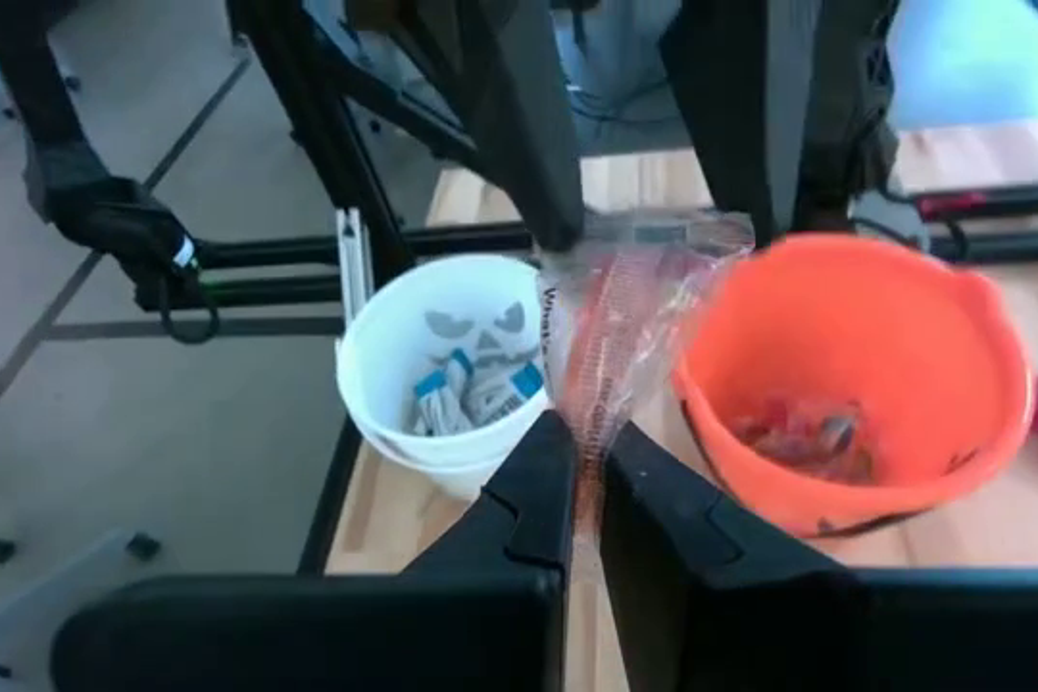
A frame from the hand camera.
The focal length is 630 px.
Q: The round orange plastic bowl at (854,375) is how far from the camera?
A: 39.6cm
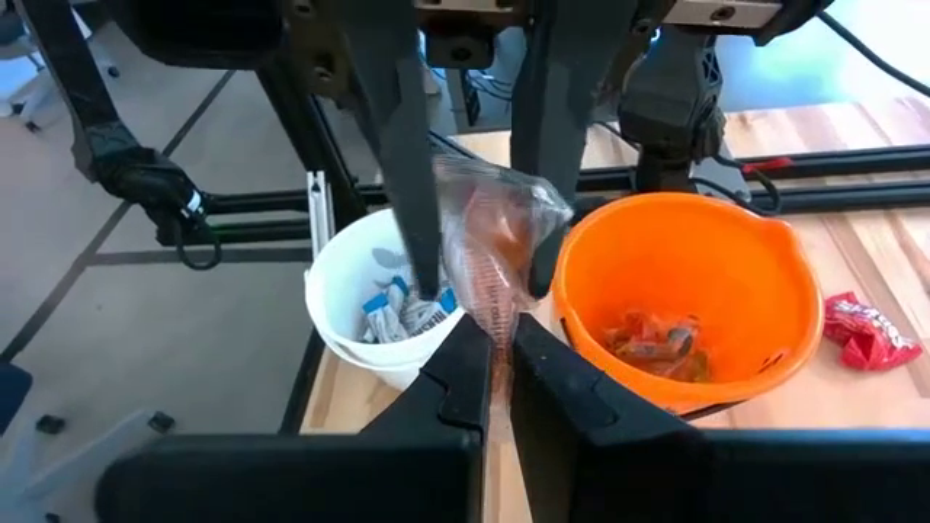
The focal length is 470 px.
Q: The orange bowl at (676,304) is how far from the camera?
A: 41.0cm
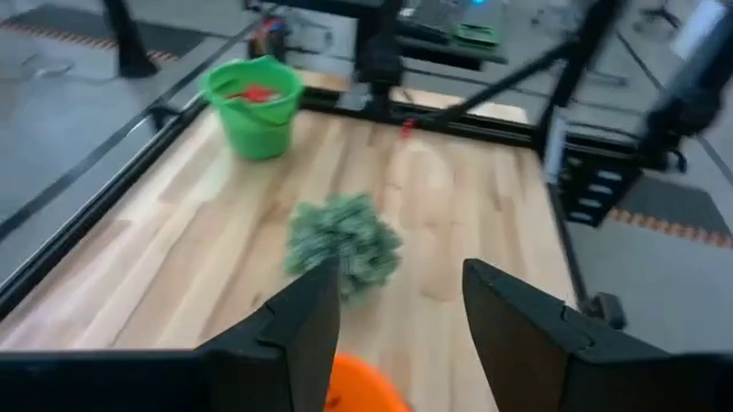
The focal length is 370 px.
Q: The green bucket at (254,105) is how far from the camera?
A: 57.4cm
